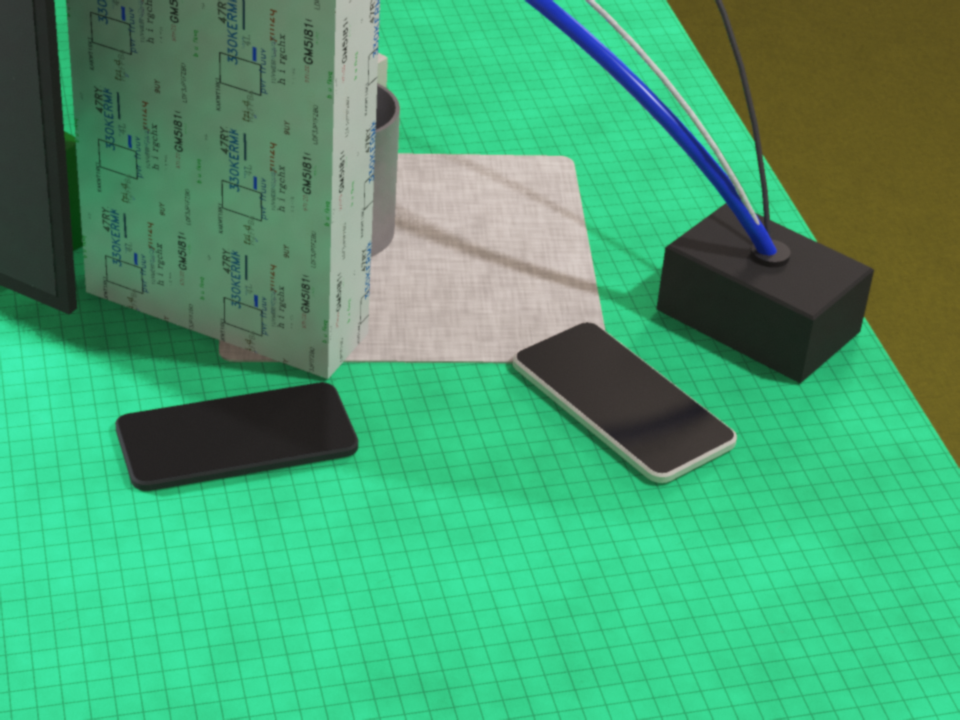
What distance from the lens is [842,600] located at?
1280 millimetres

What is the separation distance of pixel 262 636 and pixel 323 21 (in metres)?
0.368

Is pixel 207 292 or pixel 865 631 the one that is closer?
pixel 865 631

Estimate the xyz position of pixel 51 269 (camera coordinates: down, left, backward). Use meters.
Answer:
(-0.056, 0.265, -1.287)

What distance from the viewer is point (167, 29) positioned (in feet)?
4.279

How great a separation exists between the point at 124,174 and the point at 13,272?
0.400 ft

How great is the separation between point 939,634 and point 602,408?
272 mm

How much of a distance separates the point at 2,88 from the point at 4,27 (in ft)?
0.141

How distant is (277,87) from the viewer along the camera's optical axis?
1.291 meters

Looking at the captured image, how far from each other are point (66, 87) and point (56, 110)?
1.608 ft

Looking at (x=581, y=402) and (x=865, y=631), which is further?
(x=581, y=402)

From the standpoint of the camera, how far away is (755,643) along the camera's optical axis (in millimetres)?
1247

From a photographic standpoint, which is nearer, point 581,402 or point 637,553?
point 637,553

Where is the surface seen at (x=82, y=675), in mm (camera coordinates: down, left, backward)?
(181, 228, -1194)

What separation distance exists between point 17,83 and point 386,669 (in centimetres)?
40.3

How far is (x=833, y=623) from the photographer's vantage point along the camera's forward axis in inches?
49.78

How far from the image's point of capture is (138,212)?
140.5cm

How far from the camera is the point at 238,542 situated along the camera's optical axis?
4.224 feet

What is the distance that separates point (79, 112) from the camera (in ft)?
4.521

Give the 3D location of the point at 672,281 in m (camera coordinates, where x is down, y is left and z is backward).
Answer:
(-0.056, -0.136, -1.476)

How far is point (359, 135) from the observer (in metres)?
1.330
